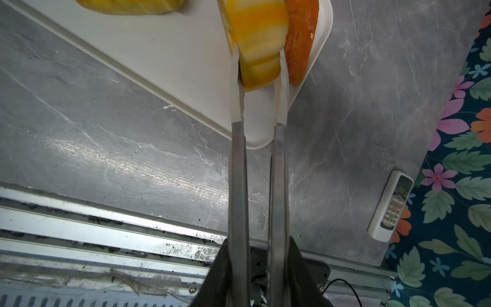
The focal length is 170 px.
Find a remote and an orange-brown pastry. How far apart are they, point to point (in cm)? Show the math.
Remote: pixel (390, 204), depth ≈ 33.1 cm
Orange-brown pastry: pixel (301, 34), depth ≈ 19.6 cm
Offset across the image ≈ 30.3 cm
Depth offset = 33.1 − 19.6 = 13.5 cm
Distance = √(offset across the image² + depth offset²) = √(30.3² + 13.5²) = 33.2 cm
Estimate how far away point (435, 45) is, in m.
0.33
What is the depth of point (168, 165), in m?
0.21
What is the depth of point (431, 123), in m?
0.36
